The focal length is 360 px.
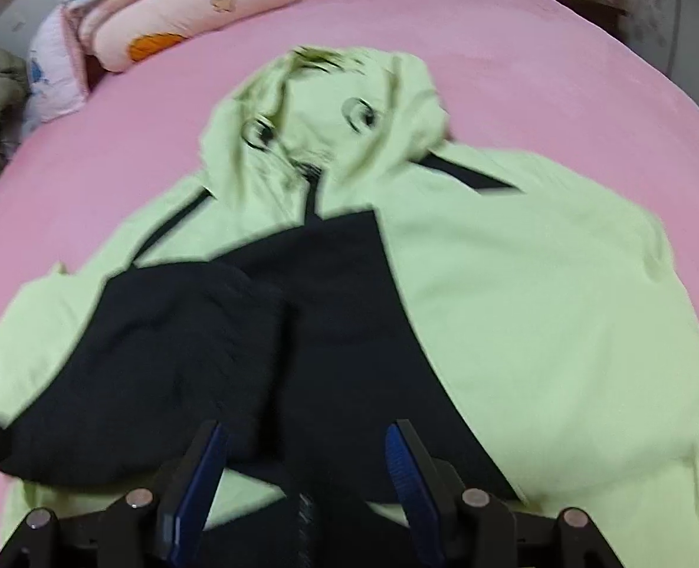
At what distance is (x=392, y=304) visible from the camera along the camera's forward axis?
0.725ft

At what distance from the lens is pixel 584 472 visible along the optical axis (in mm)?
146

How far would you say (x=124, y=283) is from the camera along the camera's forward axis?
0.262m

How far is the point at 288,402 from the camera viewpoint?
0.197 meters

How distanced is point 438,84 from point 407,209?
0.243 metres

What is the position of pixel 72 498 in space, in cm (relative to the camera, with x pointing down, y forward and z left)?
(15.2, 17.2, 20.1)

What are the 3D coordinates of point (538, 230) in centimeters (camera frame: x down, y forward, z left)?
(-4.1, 23.0, -13.4)

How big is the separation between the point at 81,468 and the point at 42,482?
0.170 ft

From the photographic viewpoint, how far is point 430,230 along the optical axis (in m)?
0.246

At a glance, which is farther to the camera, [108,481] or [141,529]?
[108,481]

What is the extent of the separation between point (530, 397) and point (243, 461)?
0.166 metres

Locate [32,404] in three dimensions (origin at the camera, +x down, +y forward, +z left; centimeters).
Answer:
(9.3, 20.4, 26.6)

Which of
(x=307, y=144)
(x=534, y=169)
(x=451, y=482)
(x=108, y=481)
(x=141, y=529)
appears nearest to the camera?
(x=141, y=529)

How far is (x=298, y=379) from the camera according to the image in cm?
20.4

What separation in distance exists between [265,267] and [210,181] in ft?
0.402

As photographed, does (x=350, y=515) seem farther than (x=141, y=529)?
Yes

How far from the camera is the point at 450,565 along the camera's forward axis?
0.188ft

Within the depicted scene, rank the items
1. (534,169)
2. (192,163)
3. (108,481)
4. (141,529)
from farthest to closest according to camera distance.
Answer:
(192,163) > (534,169) > (108,481) > (141,529)

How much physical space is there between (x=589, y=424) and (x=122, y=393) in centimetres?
29.7

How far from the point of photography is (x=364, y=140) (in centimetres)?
29.5

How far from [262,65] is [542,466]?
0.644m

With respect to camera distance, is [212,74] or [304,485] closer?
[304,485]

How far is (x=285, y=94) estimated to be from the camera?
1.160ft
